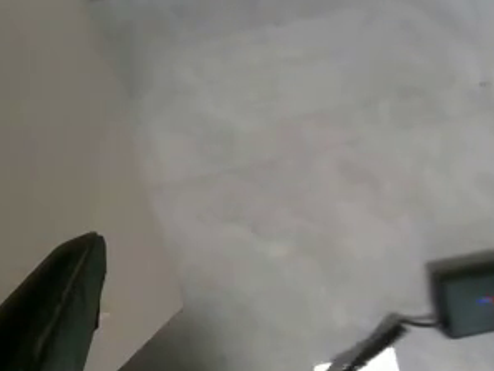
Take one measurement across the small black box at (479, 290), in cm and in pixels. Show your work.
Actual span ≈ 11.5 cm
Endpoints: (473, 255), (488, 332)
Span in the image = √((488 - 473)² + (332 - 255)²) = 78 px
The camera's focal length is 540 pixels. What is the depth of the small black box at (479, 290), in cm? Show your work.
Depth = focal length × actual span / span in the image = 540 × 11.5 / 78 = 79.6 cm
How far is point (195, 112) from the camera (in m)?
0.761
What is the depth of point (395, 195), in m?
0.801
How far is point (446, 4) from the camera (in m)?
0.767
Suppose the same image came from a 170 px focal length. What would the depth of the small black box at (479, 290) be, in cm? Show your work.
Depth = focal length × actual span / span in the image = 170 × 11.5 / 78 = 25.1 cm
